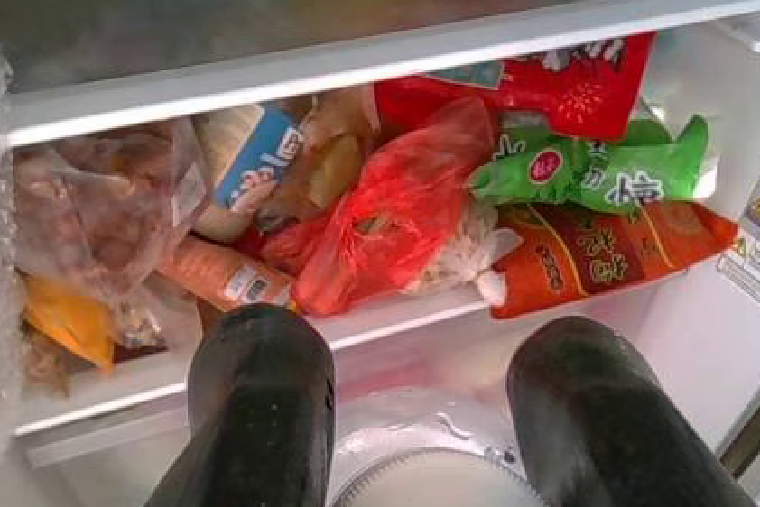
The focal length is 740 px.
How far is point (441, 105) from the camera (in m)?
0.520
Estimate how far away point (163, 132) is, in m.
0.431
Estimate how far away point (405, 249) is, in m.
0.521
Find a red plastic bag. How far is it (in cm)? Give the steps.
Location: (381, 235)
Edges: (332, 313), (475, 99)
Span in pixels = sqrt((475 - 332)**2 + (313 - 99)**2) = 257 px
Real span ~ 18.2 cm
Depth = focal length * real span / span in pixels = 740 * 18.2 / 257 = 52.4 cm
